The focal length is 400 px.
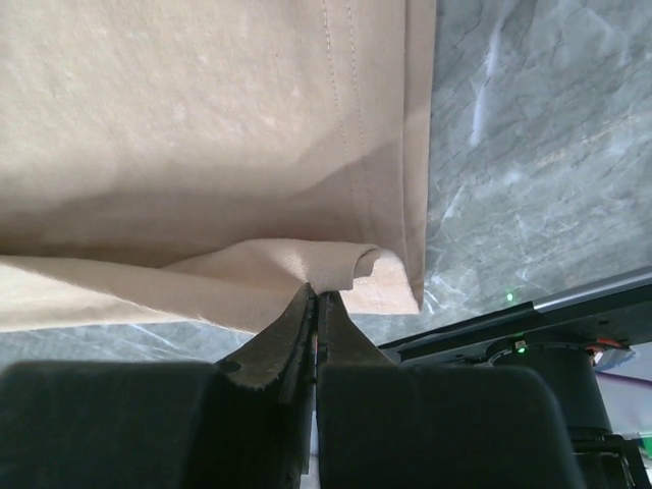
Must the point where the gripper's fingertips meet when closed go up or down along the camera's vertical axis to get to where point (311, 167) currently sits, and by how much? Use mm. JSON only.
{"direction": "up", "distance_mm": 49}

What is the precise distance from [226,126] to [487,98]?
9.1 centimetres

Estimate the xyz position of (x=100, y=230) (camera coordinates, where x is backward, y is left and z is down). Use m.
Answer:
(-0.206, 0.121, -0.006)

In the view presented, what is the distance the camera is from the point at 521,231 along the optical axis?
191 mm

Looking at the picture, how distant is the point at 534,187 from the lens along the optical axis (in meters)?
0.165

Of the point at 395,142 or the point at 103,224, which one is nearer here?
the point at 395,142

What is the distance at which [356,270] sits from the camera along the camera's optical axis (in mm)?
149

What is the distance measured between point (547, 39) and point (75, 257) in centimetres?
24.9

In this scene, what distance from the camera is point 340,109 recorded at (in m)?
0.138

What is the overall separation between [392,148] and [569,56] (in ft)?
0.202

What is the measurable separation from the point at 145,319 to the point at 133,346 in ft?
0.354

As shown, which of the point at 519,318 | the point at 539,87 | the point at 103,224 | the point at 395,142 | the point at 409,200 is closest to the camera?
the point at 539,87

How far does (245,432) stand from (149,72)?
124 millimetres

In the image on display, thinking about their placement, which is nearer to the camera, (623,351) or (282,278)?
(282,278)

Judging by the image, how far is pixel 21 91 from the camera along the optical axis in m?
0.137

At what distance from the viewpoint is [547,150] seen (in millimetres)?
148

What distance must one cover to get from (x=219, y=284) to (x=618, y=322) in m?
0.248

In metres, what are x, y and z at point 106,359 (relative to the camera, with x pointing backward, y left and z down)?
(-0.394, 0.226, 0.116)

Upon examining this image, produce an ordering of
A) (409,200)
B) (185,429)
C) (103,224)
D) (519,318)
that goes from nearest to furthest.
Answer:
(185,429), (409,200), (103,224), (519,318)

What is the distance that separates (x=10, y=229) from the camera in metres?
0.209

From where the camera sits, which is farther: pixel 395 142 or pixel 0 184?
pixel 0 184

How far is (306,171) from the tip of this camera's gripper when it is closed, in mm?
50

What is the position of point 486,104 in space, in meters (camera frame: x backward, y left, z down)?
(-0.133, -0.051, -0.046)

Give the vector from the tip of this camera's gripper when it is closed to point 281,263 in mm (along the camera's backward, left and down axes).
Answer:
(-28, 18, -9)

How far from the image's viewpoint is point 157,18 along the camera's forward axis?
0.376ft

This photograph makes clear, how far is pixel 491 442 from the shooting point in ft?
0.097

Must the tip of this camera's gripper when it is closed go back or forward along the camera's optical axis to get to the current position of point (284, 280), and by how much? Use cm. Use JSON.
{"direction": "forward", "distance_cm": 3.1}
